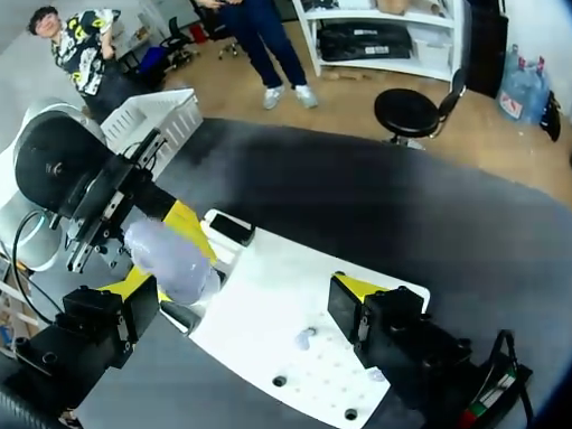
The case seen at (169,260) or the surface at (425,113): which one is farther away from the camera?
=> the surface at (425,113)
distance from camera to the surface at (235,121)? Give it in centimetres.
=> 43.3 cm
Length of the straight line joining the surface at (275,320) and the case seen at (169,260)? Give it in centimetres.
=> 15.7 cm
Please tell me the depth of the surface at (167,277) as seen from the camera. Give it in centimetres.
=> 10.6 cm
Straight-line distance, the surface at (425,113) to the surface at (167,277)? Give it in centimetres.
=> 110.0 cm
Checking: how far is the surface at (155,7) from my camera right now? Give it in centimetres.
=> 266.4 cm
Could you check if the surface at (435,117) is closer to the camera than 200 cm? Reply YES or NO.
=> YES
Depth estimate for the surface at (275,320), please. Give it in centimetres.
=> 22.8 cm
